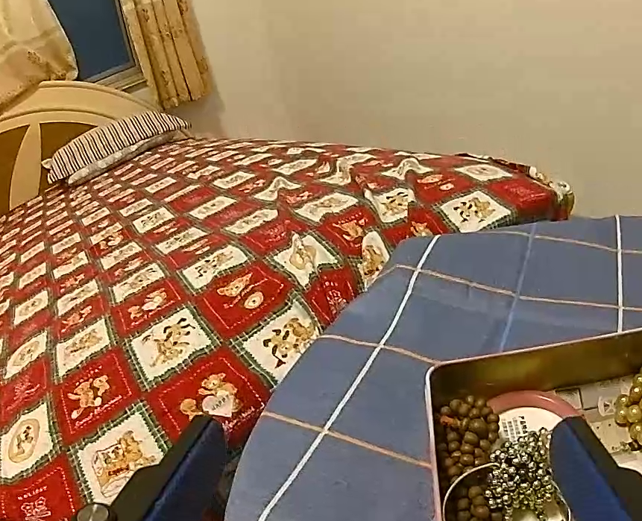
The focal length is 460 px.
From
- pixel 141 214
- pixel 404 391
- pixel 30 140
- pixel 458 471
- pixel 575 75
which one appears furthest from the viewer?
pixel 30 140

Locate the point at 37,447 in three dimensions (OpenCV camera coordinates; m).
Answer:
(-0.279, 0.168, 0.351)

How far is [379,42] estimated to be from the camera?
180.8 cm

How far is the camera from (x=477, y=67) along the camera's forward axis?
1505 mm

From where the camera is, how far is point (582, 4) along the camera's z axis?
3.512 feet

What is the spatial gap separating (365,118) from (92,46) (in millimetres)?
1434

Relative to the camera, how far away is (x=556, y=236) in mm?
421

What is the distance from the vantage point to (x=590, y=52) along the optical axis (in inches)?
44.76

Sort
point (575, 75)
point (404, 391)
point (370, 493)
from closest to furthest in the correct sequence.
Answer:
point (370, 493) < point (404, 391) < point (575, 75)

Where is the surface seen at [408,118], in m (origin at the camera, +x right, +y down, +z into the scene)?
(0.364, -0.623, 1.901)

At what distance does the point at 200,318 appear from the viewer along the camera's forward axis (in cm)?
46.6

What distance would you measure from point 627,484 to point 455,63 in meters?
1.755

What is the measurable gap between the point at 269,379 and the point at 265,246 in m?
0.219

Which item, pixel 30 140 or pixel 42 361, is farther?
pixel 30 140

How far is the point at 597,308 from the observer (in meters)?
0.331

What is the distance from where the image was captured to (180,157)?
1.410 meters

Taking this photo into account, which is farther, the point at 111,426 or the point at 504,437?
the point at 111,426

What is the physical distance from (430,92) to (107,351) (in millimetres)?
1645

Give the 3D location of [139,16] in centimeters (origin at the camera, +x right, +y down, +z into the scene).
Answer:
(-91.5, -118.8, 188.3)

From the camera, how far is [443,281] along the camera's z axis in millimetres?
398

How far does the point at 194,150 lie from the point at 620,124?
4.536 feet

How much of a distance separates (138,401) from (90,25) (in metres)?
2.209

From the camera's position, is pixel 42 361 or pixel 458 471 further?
pixel 42 361
